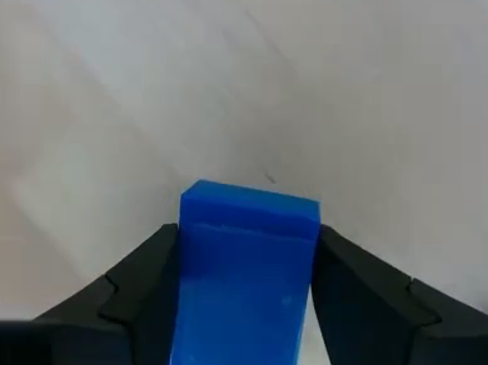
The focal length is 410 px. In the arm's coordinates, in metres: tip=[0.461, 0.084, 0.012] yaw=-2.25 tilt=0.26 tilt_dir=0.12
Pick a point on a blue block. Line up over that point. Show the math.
Blue block: at (248, 270)
Where the gripper would land: (242, 243)
Error right in the image ≈ 0.003 m
Error up in the image ≈ -0.002 m
Image right, in the arm's axes = (cos(yaw), sin(yaw)) = (cos(-2.25), sin(-2.25)) = (-0.628, -0.778)
Image up, in the arm's axes = (-sin(yaw), cos(yaw)) = (0.778, -0.628)
Move = error right · image right + error up · image up = 0.003 · (-0.628, -0.778) + (-0.002) · (0.778, -0.628) = (-0.003, -0.001) m
New position = tip + move = (0.461, 0.084) + (-0.003, -0.001) = (0.458, 0.083) m
Length of the move = √((-0.003)² + (-0.001)²) = 0.003 m
Lined up before moving (within 0.02 m)? 0.003 < 0.02, so yes
